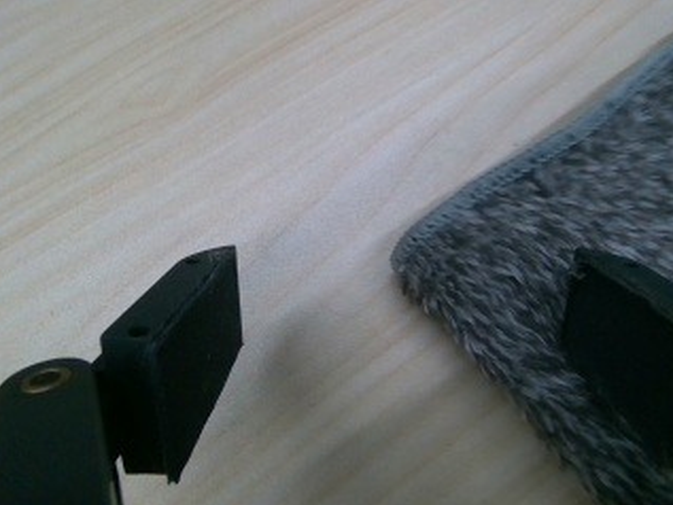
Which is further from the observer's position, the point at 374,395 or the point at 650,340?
the point at 374,395

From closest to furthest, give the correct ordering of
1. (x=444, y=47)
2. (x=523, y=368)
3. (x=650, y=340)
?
1. (x=650, y=340)
2. (x=523, y=368)
3. (x=444, y=47)

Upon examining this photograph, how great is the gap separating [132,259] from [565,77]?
0.452 ft

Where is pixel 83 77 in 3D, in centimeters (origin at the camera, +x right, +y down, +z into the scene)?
(-8.2, -5.7, 15.5)

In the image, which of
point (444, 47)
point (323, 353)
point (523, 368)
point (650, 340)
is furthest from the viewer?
point (444, 47)

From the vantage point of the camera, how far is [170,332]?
0.069 meters

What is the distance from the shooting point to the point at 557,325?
95 mm

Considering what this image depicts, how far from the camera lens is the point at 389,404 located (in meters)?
0.112

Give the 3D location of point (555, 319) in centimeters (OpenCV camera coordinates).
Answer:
(4.7, 1.4, 9.6)

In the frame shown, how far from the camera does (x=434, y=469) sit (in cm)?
10.7

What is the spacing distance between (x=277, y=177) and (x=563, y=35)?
0.327 ft

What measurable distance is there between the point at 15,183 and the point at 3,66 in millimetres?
46

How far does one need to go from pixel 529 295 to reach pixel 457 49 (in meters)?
0.086

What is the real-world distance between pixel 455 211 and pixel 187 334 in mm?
78

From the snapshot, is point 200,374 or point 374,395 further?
point 374,395

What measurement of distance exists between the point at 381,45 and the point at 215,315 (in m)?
0.104

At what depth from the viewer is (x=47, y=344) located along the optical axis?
12.8 cm

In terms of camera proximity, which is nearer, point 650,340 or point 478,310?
point 650,340

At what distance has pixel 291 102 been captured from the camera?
0.469 feet

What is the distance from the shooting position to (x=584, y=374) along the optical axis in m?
0.087

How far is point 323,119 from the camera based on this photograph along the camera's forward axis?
140 millimetres

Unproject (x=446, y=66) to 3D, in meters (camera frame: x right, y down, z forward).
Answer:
(0.034, -0.058, 0.141)

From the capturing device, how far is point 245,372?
11.9 centimetres
